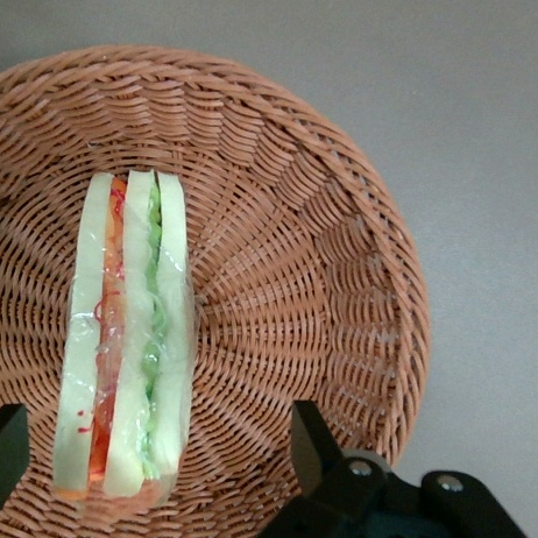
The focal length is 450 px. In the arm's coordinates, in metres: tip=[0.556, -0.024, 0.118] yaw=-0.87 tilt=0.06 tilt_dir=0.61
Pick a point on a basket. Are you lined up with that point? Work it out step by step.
Basket: at (308, 282)
Going straight down, the gripper lands at: (196, 375)
Gap right in the image: about 0.060 m
Gap up in the image: about 0.031 m
Image right, in the arm's axes = (cos(yaw), sin(yaw)) = (cos(-0.87), sin(-0.87)) = (0.645, -0.764)
Image up, in the arm's axes = (-sin(yaw), cos(yaw)) = (0.764, 0.645)
Move = gap right * image right + gap up * image up = 0.060 * (0.645, -0.764) + 0.031 * (0.764, 0.645) = (0.062, -0.026) m
Goal = tip + move = (0.556, -0.024) + (0.062, -0.026) = (0.618, -0.050) m
Distance to move = sqrt(0.062^2 + (-0.026)^2) = 0.067 m
Lined up (within 0.02 m)? 0.067 >= 0.02, so no
